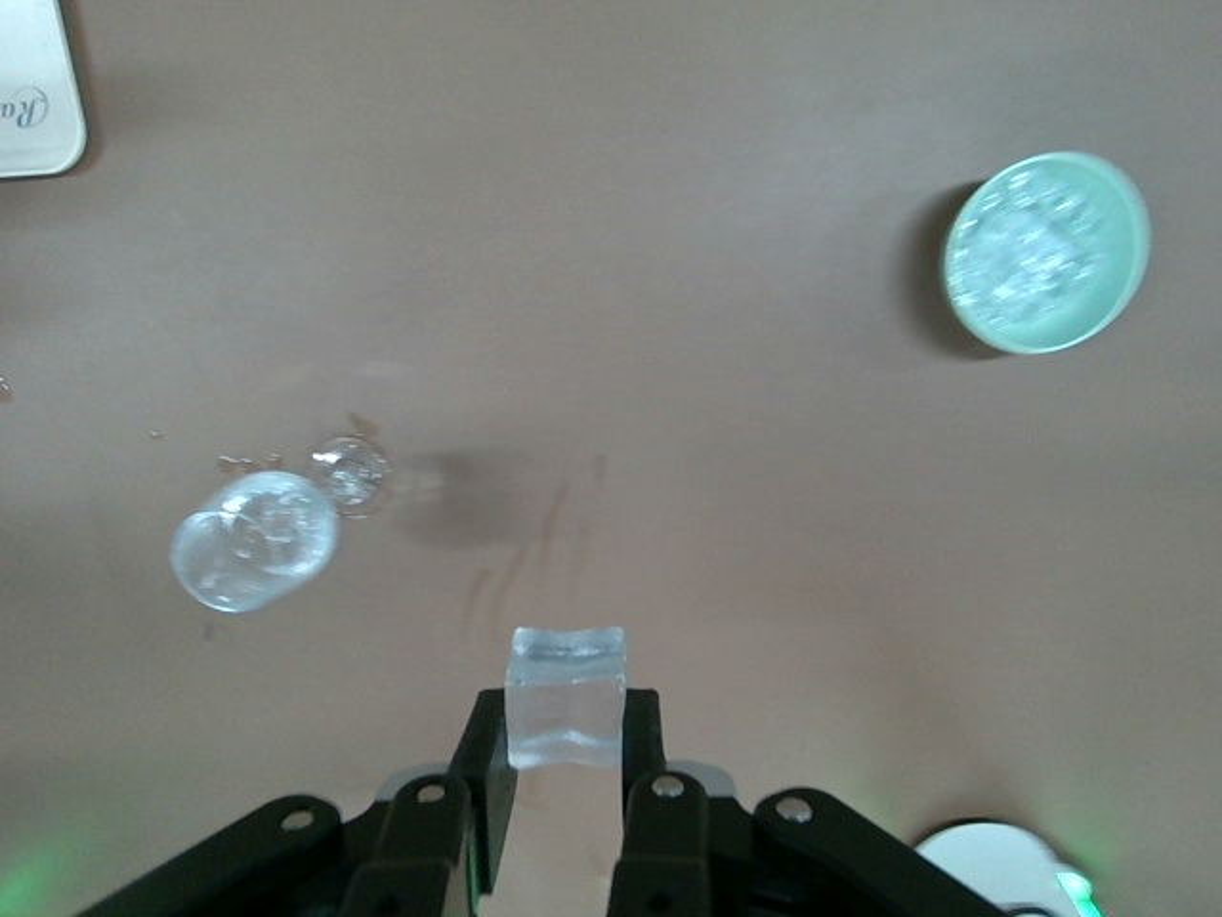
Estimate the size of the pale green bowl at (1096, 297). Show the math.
Actual span ≈ 13.2 cm
Edge pixels: (1006, 170), (1088, 336)
Apparent span = sqrt((1088 - 1006)^2 + (336 - 170)^2) = 185 px
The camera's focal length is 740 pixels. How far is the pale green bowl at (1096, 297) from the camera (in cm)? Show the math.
Distance from the camera = focal length * actual span / apparent span = 740 * 13.2 / 185 = 52.8 cm
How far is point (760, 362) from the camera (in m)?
0.583
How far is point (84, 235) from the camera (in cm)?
57.5
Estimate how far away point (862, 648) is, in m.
0.638
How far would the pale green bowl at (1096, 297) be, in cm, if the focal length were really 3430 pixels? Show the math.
Distance from the camera = focal length * actual span / apparent span = 3430 * 13.2 / 185 = 244.7 cm
